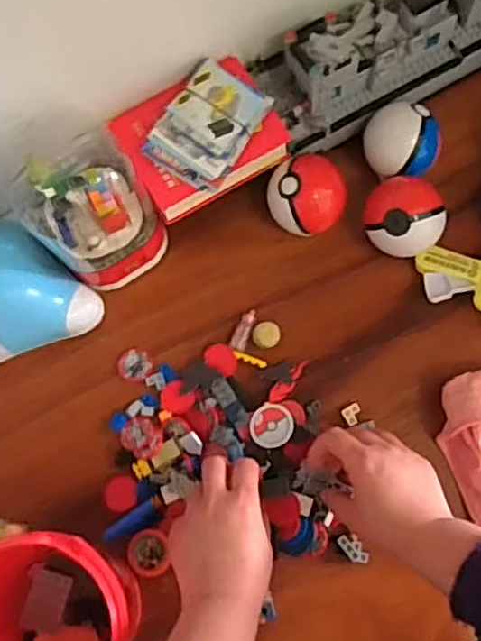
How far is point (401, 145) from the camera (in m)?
0.626
